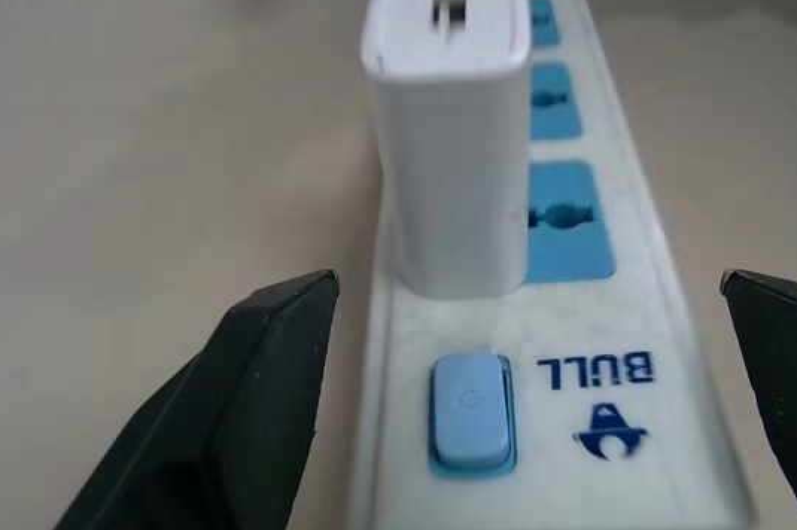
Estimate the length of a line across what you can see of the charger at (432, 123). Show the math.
Physical size ≈ 2.2 cm
Opposite edges: (376, 123), (529, 123)
Size in pixels = 529 - 376 = 153 px
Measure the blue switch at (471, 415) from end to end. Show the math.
Physical size ≈ 1.8 cm
Opposite edges: (469, 353), (474, 470)
Size in pixels = √((474 - 469)² + (470 - 353)²) = 117 px
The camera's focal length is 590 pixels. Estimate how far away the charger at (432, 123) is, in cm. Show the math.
Distance from the camera = focal length × physical size / size in pixels = 590 × 2.2 / 153 = 8.5 cm
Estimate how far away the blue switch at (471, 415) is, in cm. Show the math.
Distance from the camera = focal length × physical size / size in pixels = 590 × 1.8 / 117 = 9.1 cm
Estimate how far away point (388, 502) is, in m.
0.080
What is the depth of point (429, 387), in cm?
9.3
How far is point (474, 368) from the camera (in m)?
0.092
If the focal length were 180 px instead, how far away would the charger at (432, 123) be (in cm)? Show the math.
Distance from the camera = focal length × physical size / size in pixels = 180 × 2.2 / 153 = 2.6 cm
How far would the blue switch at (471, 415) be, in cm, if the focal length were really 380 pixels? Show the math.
Distance from the camera = focal length × physical size / size in pixels = 380 × 1.8 / 117 = 5.8 cm
